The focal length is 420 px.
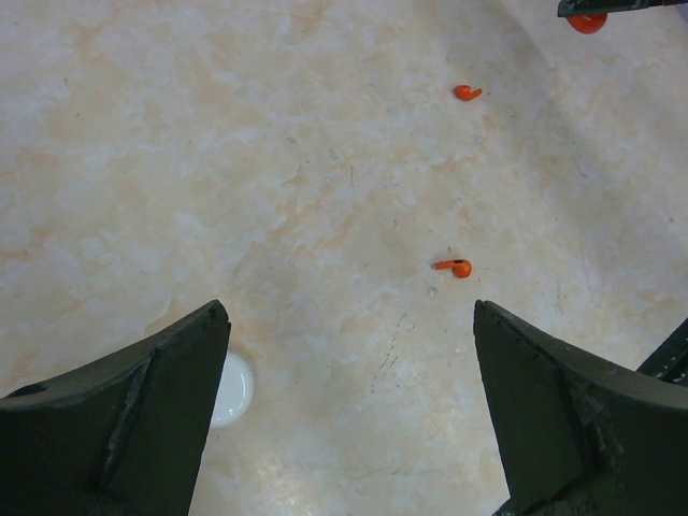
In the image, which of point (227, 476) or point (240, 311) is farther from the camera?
point (240, 311)

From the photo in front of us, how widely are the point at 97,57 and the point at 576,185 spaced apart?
46.1 centimetres

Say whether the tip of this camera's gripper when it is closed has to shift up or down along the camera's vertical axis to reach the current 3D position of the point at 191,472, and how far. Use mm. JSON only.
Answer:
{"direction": "down", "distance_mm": 41}

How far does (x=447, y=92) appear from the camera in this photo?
0.426 m

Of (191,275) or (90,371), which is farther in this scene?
(191,275)

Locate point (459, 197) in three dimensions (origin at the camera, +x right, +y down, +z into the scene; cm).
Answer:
(10.2, -5.7, 39.1)

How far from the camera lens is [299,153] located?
0.358 m

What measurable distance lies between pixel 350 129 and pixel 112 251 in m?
0.220

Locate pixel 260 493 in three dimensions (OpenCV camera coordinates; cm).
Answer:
(-5.9, 15.5, 27.5)

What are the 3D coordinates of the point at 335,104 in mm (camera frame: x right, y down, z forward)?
(-12, -141, 384)

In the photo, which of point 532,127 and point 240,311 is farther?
point 532,127

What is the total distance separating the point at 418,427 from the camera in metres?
0.317

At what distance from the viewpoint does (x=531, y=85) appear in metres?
0.464

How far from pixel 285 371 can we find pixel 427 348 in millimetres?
114

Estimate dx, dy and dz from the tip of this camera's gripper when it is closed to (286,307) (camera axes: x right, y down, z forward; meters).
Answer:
(-0.048, 0.018, 0.167)

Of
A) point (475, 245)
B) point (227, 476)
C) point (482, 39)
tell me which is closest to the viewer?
point (227, 476)

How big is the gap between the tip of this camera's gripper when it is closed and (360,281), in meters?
0.190

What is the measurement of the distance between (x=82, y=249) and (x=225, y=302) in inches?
4.09

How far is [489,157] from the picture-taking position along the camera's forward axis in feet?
1.363

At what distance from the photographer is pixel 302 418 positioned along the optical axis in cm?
29.6

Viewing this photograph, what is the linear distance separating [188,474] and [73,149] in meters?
0.287

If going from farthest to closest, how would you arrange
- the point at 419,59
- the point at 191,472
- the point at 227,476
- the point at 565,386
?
the point at 419,59 > the point at 227,476 > the point at 191,472 > the point at 565,386

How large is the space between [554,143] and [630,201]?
0.106m

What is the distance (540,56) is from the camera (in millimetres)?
483

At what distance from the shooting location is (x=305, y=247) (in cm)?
33.5

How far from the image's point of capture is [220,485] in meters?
0.270

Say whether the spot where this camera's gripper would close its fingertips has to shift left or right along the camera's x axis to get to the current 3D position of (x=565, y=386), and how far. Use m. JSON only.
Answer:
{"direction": "right", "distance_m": 0.043}
